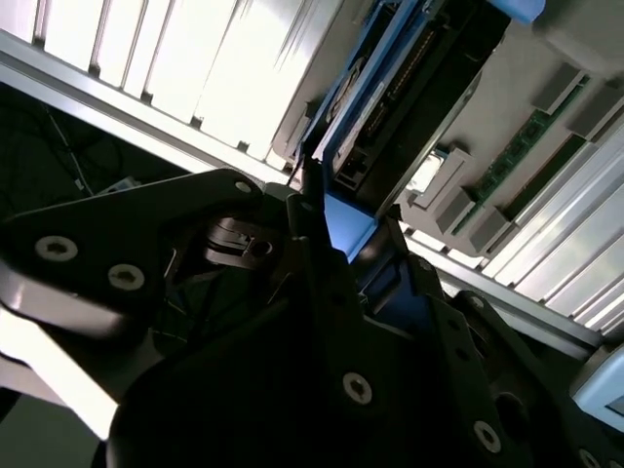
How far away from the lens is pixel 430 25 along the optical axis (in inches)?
4.64

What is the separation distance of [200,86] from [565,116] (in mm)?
268

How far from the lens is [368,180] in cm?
13.2

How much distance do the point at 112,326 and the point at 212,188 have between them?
0.047m

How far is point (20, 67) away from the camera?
280 millimetres

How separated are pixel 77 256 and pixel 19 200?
1506 mm

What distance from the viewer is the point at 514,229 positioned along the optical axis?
0.984ft

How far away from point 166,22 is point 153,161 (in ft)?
3.251

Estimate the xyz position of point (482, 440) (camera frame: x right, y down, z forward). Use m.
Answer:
(0.029, 0.035, 0.064)

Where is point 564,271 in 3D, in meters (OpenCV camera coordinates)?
(0.234, 0.036, 0.353)

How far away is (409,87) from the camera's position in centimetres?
12.2

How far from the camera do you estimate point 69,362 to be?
6.1cm

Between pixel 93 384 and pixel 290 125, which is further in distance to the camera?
pixel 290 125

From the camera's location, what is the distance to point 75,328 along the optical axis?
0.063 metres

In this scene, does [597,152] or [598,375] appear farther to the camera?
[598,375]

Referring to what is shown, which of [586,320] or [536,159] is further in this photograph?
[586,320]

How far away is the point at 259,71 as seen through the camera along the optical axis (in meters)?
0.276

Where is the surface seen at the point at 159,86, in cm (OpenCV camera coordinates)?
(-11.1, -10.8, 28.3)

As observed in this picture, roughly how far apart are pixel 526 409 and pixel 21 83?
1.187ft

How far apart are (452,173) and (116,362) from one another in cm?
27.7

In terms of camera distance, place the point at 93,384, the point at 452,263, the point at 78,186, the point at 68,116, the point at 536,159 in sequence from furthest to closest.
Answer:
the point at 78,186, the point at 68,116, the point at 452,263, the point at 536,159, the point at 93,384

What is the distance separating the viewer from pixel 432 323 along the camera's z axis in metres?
0.091

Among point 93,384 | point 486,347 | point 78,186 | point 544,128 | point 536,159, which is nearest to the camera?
point 93,384
